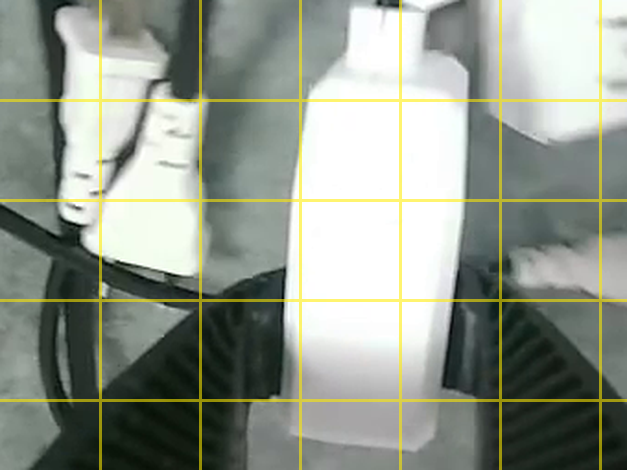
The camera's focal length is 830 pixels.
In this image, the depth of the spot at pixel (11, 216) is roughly 17.7 centimeters.
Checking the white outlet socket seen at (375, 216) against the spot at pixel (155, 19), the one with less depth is the white outlet socket seen at (375, 216).
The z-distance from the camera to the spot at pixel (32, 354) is 19.5 centimeters.
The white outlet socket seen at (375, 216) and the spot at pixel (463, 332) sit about 2.3 centimeters from each other.
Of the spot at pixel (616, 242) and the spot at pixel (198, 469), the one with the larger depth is the spot at pixel (616, 242).
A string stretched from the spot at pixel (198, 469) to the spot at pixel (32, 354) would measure 11.1 centimeters.
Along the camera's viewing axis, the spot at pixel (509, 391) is 10.3 centimeters out.
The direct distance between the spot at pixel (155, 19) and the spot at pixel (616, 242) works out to 12.0 centimeters.
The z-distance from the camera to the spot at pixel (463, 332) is 12.4 centimeters.
